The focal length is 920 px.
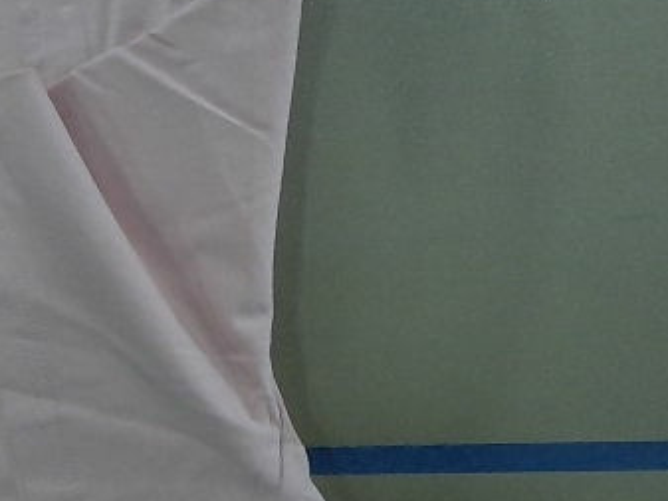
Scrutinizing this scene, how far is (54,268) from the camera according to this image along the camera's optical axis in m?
0.326

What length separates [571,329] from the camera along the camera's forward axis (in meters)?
0.314

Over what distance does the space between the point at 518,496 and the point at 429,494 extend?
30 millimetres

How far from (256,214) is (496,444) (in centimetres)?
11.4

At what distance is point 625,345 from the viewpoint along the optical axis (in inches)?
12.29

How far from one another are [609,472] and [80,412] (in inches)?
7.21

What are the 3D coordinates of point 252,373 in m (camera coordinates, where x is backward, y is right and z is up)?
(-0.319, -0.028, -0.042)

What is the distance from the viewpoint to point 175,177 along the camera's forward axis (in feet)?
1.065

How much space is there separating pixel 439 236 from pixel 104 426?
0.439ft

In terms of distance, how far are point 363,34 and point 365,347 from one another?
11.0 cm

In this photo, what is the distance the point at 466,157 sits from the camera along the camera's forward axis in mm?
316

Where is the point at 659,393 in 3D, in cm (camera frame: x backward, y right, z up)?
(-31.1, 11.0, -4.8)

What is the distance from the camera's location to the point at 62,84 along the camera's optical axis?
0.327 metres

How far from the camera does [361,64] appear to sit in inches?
12.53

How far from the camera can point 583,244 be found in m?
0.313

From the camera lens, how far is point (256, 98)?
0.321 metres

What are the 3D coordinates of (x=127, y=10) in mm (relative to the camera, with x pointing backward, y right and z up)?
(-325, -73, 86)

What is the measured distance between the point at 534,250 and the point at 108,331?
0.150 metres
